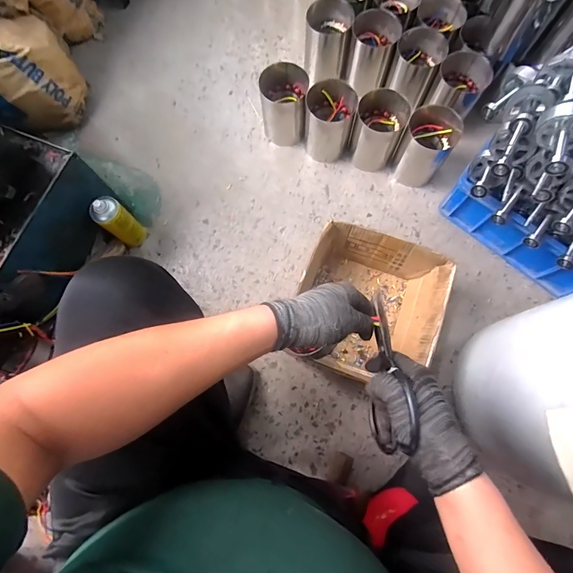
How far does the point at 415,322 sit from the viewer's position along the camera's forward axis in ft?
2.472

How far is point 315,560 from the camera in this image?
294mm

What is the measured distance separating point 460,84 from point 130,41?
0.963m

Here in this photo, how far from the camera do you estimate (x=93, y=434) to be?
29.8cm

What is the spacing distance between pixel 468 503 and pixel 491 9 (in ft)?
3.580

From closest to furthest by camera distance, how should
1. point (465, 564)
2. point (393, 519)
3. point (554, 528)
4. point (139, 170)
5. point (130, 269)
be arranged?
point (465, 564), point (130, 269), point (393, 519), point (554, 528), point (139, 170)

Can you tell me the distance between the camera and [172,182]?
930 mm

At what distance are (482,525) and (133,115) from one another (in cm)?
112.7

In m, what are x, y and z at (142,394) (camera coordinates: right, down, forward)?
(-0.130, 0.097, 0.314)

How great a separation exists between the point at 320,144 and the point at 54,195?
2.012 ft

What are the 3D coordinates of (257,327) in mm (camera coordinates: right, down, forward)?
(-30, 42, 362)

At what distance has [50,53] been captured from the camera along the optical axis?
0.856 m

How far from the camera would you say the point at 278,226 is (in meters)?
0.901

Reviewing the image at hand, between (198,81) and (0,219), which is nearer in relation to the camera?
(0,219)

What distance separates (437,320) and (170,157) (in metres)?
0.782

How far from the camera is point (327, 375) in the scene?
0.810m

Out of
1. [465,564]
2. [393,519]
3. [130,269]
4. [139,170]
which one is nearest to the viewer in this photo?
[465,564]

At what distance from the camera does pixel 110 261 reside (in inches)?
15.94

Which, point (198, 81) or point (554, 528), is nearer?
point (554, 528)

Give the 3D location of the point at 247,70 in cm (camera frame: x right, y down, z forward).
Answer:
(-11.4, -62.8, 101.1)

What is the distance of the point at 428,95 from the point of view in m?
0.899

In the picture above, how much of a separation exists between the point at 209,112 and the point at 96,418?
3.017 feet

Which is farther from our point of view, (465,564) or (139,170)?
(139,170)
